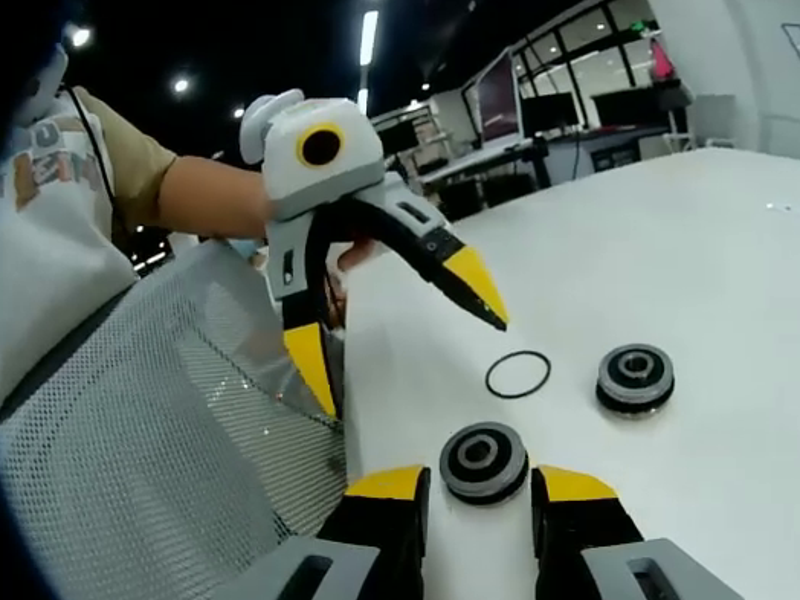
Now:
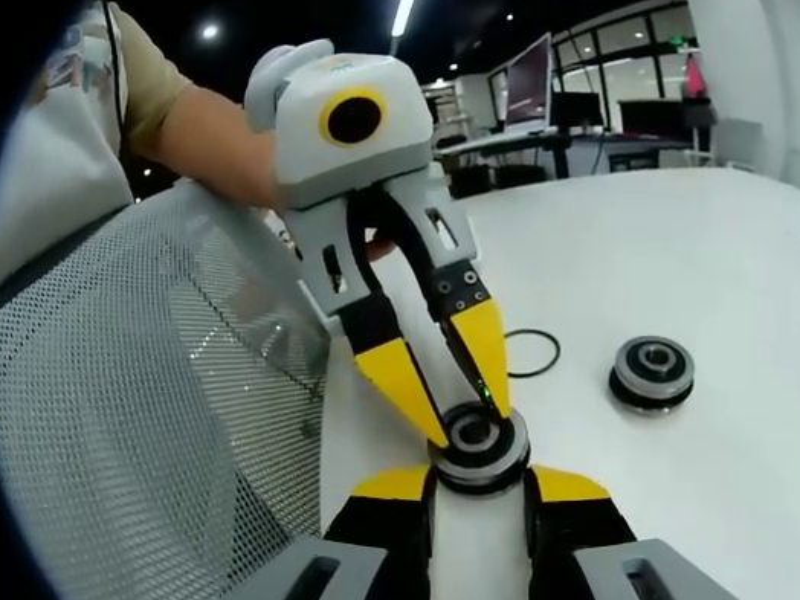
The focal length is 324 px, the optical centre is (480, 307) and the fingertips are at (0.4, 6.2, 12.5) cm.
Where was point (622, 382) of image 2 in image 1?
[606, 392]
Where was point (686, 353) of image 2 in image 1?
[664, 356]
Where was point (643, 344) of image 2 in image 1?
[623, 354]
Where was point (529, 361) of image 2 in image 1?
[521, 381]
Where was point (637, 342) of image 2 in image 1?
[617, 353]
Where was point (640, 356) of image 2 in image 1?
[620, 366]
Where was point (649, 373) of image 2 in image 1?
[630, 380]
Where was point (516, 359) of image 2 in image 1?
[509, 381]
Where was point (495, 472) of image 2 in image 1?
[497, 484]
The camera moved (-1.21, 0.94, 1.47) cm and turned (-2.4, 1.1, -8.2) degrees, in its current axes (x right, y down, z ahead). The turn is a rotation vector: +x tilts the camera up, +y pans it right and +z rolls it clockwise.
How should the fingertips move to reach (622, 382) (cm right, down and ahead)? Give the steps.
In image 1: (606, 392)
Lens distortion: too large to triangulate
Depth ≈ 13.8 cm
Right of the camera ≈ 6.6 cm
Down from the camera ≈ 3.5 cm
Offset = (right, down, depth) - fingertips = (6.6, 3.5, 13.8) - (0.4, 6.2, 12.5) = (6.2, -2.7, 1.3) cm
Between the fingers? no
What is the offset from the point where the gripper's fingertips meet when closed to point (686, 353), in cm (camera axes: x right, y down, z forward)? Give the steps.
In image 1: (664, 356)
Lens distortion: too large to triangulate
Depth ≈ 13.6 cm
Right of the camera ≈ 10.2 cm
Down from the camera ≈ 2.3 cm
Offset = (right, down, depth) - fingertips = (10.2, 2.3, 13.6) - (0.4, 6.2, 12.5) = (9.8, -3.9, 1.1) cm
Between the fingers? no
